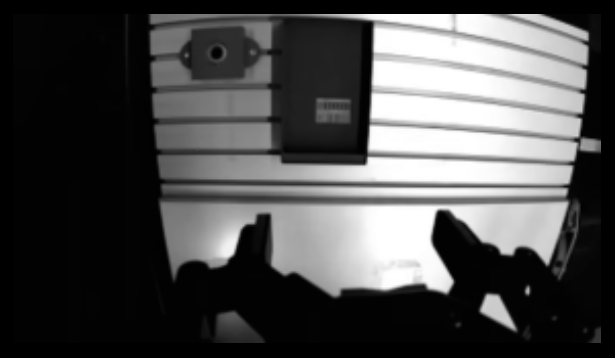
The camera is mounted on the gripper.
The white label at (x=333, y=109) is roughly 3.6 cm across.
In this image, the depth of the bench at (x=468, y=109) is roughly 48.5 cm.
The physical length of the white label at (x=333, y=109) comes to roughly 5.2 cm.
